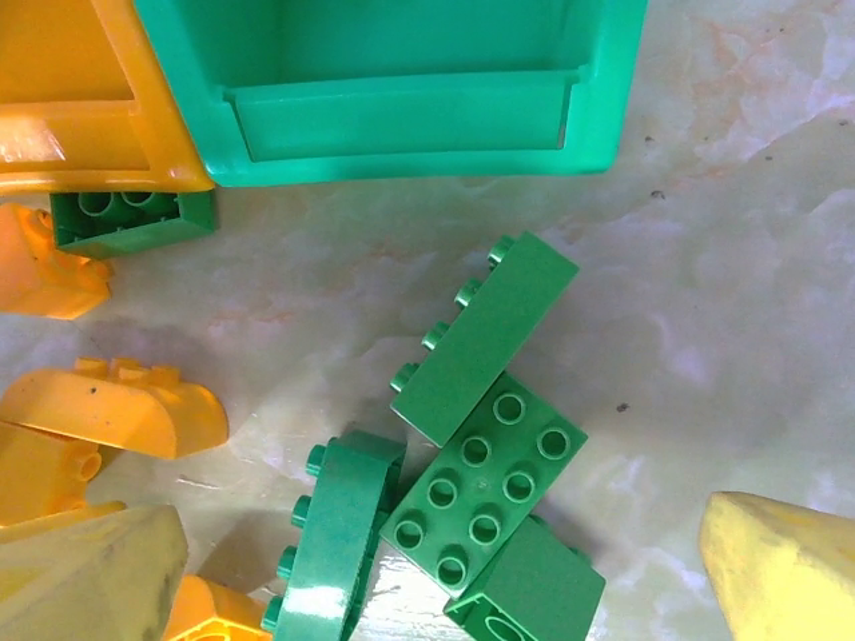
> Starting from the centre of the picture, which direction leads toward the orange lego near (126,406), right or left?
Left
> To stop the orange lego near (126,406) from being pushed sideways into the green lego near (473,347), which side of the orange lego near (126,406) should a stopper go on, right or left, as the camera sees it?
Right
